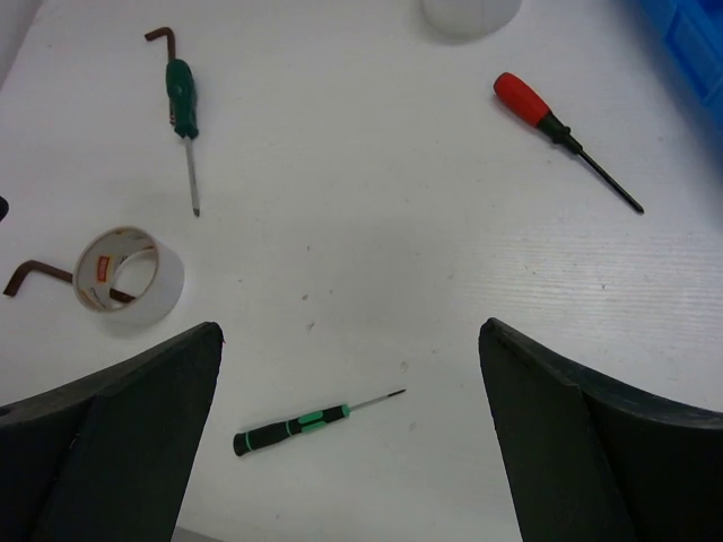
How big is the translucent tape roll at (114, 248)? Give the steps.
Real span ≈ 9.6 cm
Opposite edges: (83, 253), (176, 300)
Span in the image = √((176 − 83)² + (300 − 253)²) = 104 px
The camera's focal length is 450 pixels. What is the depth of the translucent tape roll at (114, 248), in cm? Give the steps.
Depth = focal length × real span ÷ span in the image = 450 × 9.6 ÷ 104 = 41.5 cm
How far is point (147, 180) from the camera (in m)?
0.49
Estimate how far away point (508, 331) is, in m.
0.13
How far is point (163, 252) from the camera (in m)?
0.41
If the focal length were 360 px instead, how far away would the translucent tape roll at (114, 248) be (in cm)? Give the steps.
Depth = focal length × real span ÷ span in the image = 360 × 9.6 ÷ 104 = 33.2 cm
